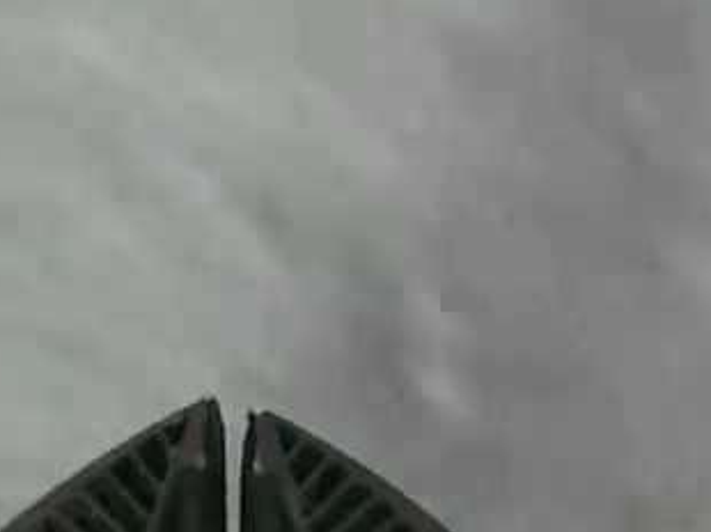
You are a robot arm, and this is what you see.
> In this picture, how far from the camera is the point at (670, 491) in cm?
About 20.1 centimetres
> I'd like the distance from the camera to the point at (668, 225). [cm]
About 20.7 centimetres
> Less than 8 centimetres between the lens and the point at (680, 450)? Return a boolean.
False
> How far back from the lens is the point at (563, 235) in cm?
About 20.1 centimetres
